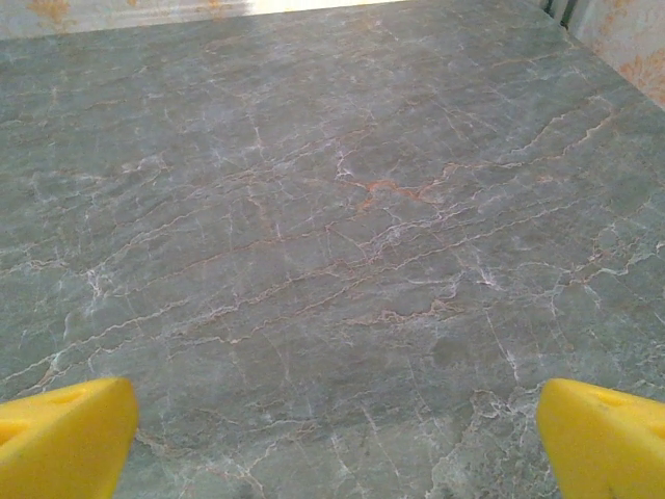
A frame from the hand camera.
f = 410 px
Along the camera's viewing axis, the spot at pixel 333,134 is 26.3 centimetres out.
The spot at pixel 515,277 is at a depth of 19.0 centimetres.
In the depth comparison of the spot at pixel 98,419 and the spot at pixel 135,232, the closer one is the spot at pixel 98,419.
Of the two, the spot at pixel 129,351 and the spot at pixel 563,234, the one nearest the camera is the spot at pixel 129,351.
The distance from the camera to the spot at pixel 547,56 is 32.2 centimetres.
